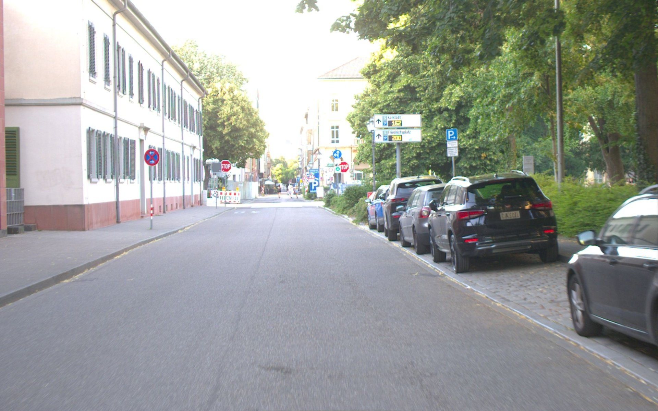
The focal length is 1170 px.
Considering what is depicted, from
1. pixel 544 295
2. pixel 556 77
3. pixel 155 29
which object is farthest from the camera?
pixel 155 29

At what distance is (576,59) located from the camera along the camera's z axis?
30.1 meters

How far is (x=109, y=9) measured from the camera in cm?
4021

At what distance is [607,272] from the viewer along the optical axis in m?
10.5

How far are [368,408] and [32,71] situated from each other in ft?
100.0

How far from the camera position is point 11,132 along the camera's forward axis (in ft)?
105

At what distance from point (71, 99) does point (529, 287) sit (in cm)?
2290

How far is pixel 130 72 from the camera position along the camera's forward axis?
149ft

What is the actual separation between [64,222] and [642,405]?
3022 cm

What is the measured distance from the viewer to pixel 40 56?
36.5 meters

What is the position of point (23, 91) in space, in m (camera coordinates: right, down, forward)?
(-9.44, -3.39, 36.51)

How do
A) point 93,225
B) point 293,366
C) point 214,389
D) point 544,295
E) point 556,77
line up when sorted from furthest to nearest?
1. point 93,225
2. point 556,77
3. point 544,295
4. point 293,366
5. point 214,389

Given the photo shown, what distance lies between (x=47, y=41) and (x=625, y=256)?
29.1m

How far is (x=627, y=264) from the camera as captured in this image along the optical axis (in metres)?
10.1

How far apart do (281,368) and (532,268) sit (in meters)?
10.6

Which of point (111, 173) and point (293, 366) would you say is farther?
point (111, 173)

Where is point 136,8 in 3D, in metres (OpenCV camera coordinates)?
(-7.04, -7.11, 43.51)

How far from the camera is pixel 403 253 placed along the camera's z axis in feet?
84.0

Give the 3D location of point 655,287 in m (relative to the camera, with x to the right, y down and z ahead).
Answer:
(2.57, 0.67, 9.18)

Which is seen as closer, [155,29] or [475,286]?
[475,286]

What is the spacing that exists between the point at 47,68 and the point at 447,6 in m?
20.2

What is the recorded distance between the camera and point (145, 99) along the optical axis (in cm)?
4919

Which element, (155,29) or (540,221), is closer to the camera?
(540,221)
